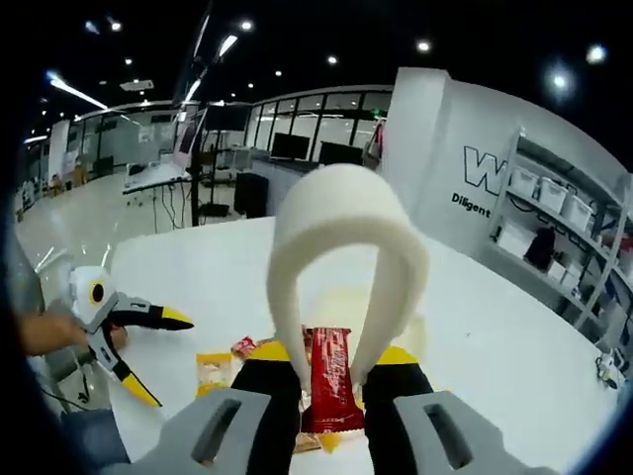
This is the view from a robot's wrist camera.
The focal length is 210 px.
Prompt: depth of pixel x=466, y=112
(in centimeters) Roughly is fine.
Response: Maybe 178 cm.

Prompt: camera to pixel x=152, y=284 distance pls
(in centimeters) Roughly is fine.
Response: 30 cm from the camera.

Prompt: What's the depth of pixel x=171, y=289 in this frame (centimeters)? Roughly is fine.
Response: The camera is 31 cm from pixel x=171, y=289.

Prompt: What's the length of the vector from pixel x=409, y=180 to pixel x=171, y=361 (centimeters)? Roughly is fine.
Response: About 261 cm apart.

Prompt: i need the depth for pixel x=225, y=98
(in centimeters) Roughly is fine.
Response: It's roughly 388 cm from the lens.

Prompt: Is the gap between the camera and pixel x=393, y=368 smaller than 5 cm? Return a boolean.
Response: False

